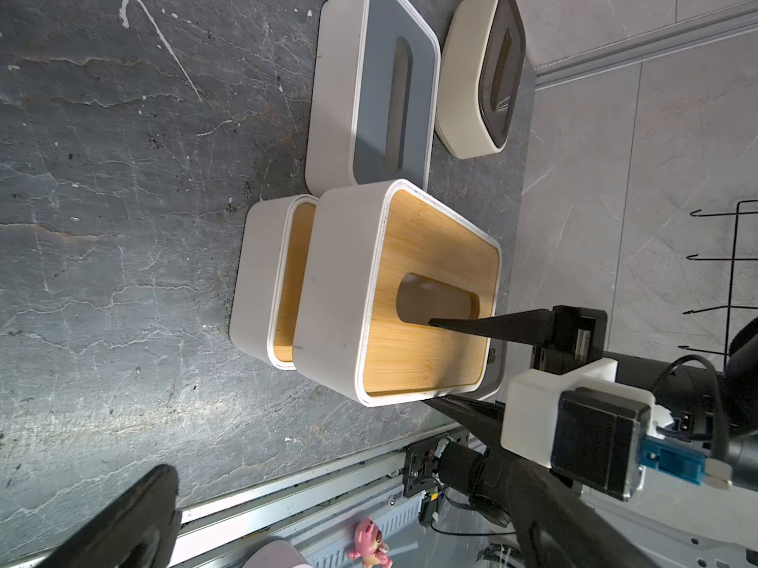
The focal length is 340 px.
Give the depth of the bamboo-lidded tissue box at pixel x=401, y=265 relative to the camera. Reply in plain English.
In camera coordinates, the bamboo-lidded tissue box at pixel x=401, y=265 has a depth of 20.6cm.

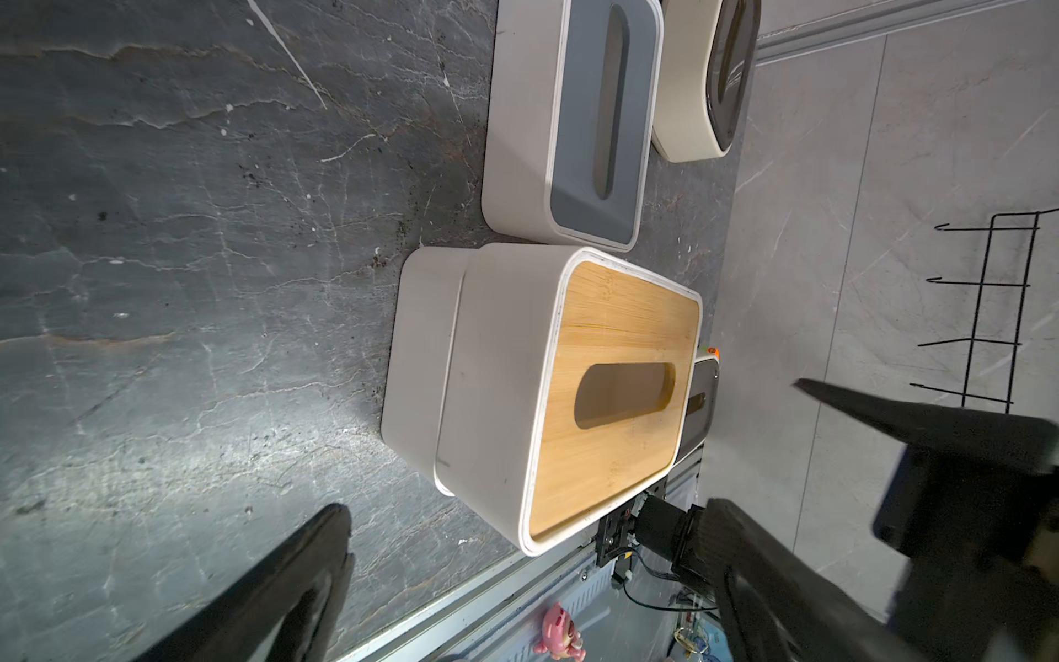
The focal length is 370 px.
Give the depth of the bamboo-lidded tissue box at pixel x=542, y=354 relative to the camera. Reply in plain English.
In camera coordinates, the bamboo-lidded tissue box at pixel x=542, y=354 has a depth of 14.2cm.

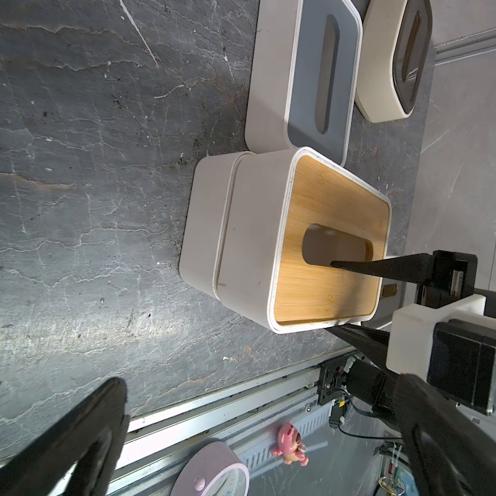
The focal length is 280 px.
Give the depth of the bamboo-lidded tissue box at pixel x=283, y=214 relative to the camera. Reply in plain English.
In camera coordinates, the bamboo-lidded tissue box at pixel x=283, y=214 has a depth of 18.3cm.

